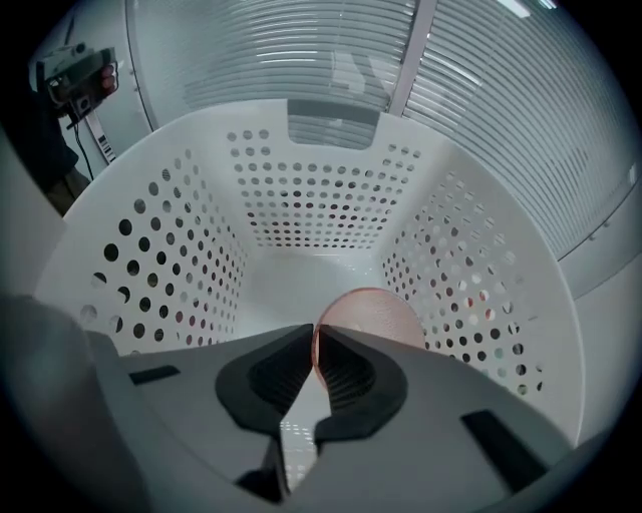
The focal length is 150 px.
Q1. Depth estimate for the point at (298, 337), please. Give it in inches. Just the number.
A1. 3.7

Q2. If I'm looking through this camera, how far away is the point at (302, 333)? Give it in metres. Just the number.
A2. 0.096

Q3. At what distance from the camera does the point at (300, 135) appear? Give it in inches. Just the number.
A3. 15.1

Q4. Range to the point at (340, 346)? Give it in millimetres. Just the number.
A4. 87

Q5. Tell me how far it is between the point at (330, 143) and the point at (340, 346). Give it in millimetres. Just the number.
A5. 481

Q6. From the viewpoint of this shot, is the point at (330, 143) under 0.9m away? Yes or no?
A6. yes

